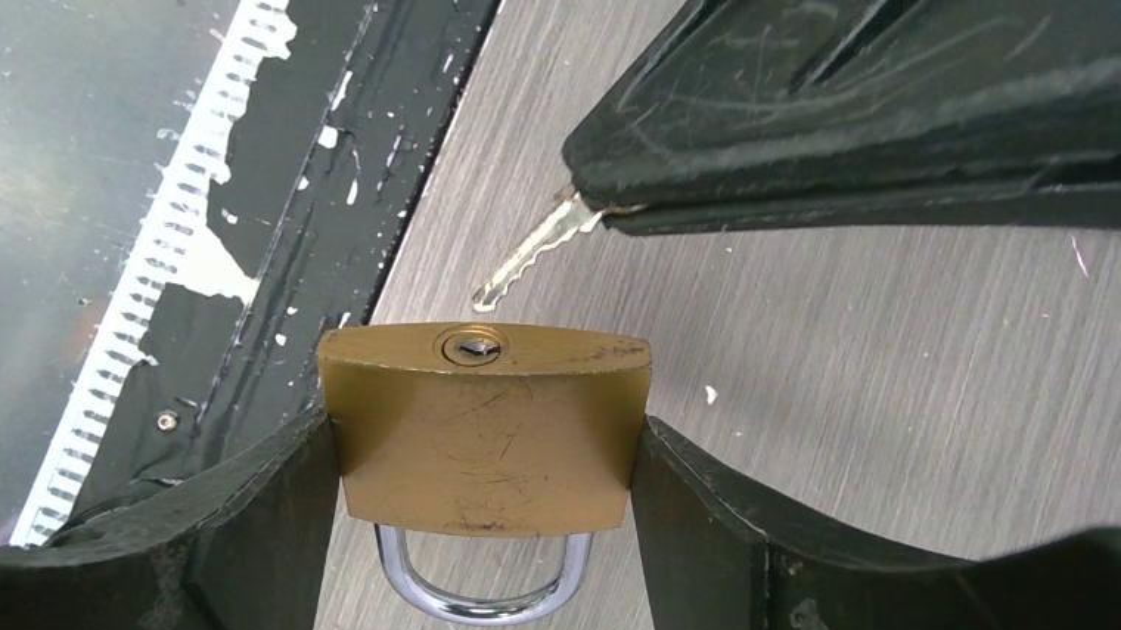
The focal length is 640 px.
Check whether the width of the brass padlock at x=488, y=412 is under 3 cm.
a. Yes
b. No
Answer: b
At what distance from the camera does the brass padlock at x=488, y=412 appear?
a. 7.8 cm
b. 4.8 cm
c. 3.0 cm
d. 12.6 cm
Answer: d
